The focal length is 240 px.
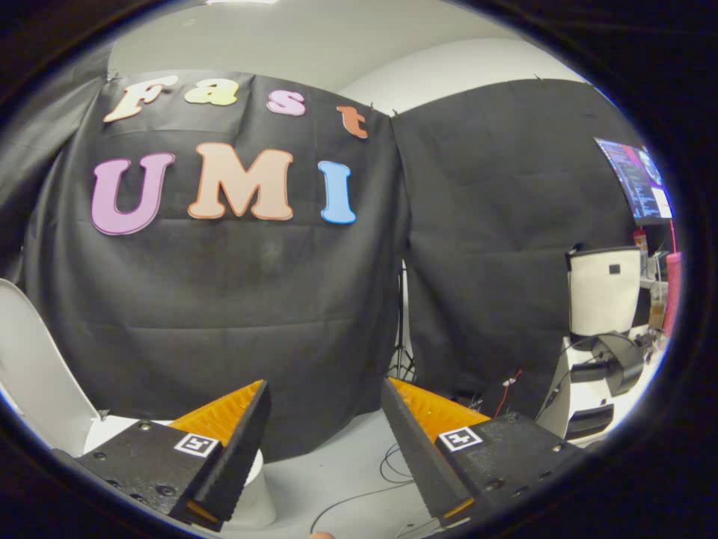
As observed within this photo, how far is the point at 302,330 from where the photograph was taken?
68.2 centimetres

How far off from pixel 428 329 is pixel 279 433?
2.202 ft

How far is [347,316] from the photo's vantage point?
0.772 metres

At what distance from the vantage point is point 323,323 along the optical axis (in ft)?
2.366

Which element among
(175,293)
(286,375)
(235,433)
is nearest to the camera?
(235,433)

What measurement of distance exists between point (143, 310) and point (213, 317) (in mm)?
212

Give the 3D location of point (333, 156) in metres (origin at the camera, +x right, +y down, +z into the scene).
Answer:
(-0.089, -0.526, 0.878)

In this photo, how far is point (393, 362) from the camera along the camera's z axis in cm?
91.2

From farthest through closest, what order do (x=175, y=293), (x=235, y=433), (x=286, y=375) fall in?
(x=286, y=375) > (x=175, y=293) > (x=235, y=433)

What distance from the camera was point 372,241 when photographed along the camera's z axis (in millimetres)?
863

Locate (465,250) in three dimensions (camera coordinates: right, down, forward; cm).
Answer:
(36.7, -7.5, 76.7)

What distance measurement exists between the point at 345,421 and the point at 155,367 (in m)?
0.698

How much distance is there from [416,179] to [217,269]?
0.852 m

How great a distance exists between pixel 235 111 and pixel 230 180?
404 mm

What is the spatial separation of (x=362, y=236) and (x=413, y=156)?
1.680 ft

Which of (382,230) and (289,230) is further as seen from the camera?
(382,230)

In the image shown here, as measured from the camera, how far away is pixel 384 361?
2.892 feet

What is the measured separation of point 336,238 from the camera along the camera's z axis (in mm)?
823

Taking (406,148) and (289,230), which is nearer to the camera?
(289,230)

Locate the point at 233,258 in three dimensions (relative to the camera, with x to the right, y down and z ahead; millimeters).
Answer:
(-350, -37, 613)

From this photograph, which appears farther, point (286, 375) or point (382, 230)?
point (382, 230)

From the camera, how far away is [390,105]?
1.100 metres

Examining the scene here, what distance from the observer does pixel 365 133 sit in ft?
3.265
